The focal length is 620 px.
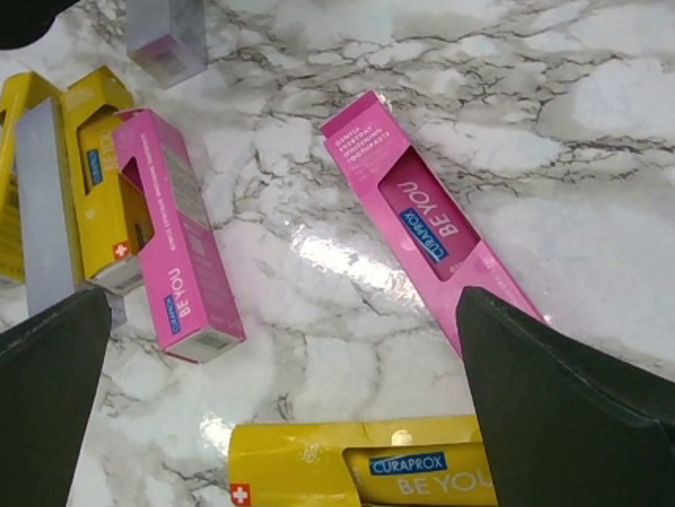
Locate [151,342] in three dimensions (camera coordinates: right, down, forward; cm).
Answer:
(-11.2, 5.3, 37.0)

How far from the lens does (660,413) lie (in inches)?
2.99

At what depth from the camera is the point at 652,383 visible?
90mm

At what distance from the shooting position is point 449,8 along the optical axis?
357 mm

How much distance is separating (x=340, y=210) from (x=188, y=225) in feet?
0.286

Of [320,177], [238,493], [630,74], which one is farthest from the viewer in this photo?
[320,177]

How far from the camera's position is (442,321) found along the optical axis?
0.268m

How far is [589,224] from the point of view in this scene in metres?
0.289

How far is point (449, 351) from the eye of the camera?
0.973 feet

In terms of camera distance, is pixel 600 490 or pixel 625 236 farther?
pixel 625 236

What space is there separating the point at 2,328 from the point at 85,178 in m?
0.132

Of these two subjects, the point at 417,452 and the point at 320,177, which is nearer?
the point at 417,452

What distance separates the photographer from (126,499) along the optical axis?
1.126 feet

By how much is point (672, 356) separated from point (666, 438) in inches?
8.64

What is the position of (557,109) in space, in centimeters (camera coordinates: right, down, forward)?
(11.0, -7.2, 31.1)

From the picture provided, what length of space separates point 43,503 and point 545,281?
9.18 inches

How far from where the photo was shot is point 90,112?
410 millimetres

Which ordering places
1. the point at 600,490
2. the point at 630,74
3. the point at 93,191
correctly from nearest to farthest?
the point at 600,490
the point at 630,74
the point at 93,191

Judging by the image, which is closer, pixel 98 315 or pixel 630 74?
pixel 98 315

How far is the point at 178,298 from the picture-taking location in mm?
324

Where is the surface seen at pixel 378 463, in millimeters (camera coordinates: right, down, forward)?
(17, 87, 261)

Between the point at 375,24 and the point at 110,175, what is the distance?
19.0 cm

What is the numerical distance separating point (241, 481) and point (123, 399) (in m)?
0.124
